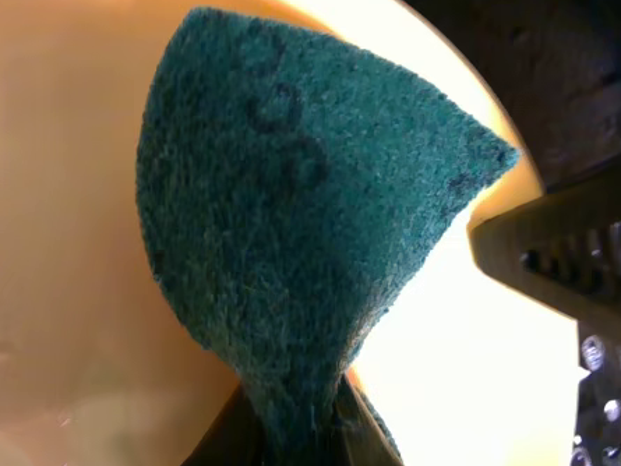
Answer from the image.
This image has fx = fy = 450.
1. how far away is point 304,196 from the point seen at 304,221
Looks like 0.4 centimeters.
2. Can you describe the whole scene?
A fuzzy teal cloth fills the middle of the view, bunched together towards the bottom. Behind it is a pale, smooth surface with a curved edge, brightly lit on the right. A dark object juts in from the right side, against a dark background.
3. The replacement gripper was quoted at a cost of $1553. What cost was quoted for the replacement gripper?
$1553
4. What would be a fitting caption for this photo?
A teal cloth held up close over a pale, rounded surface.
5. Report the depth value at the point seen at 304,221.
Estimated at 7.1 centimeters.
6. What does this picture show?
It shows a close-up of a teal, towel-like cloth in front of a shiny, pale round surface, with dark parts at the right and bottom edges.
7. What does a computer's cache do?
It keeps frequently used data close at hand so that it can be accessed faster.
